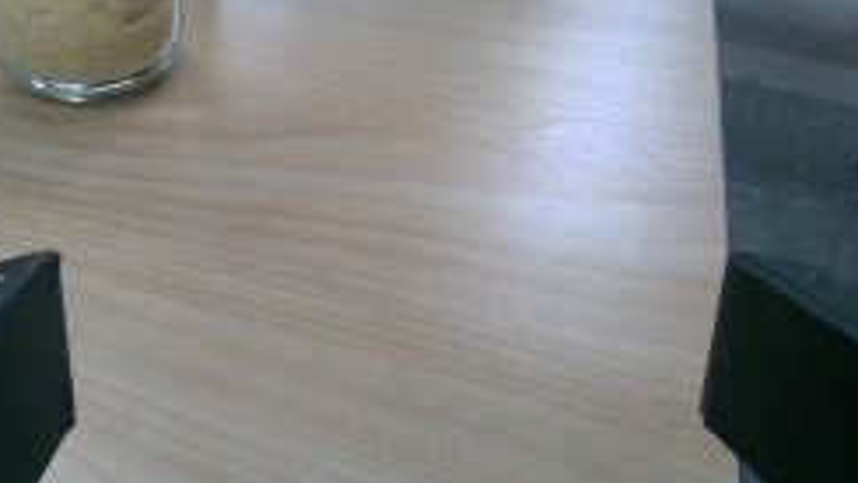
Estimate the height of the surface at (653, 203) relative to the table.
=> 0.000 m
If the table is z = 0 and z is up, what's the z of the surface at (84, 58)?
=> 0.017 m
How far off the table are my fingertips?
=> 0.049 m
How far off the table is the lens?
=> 0.129 m
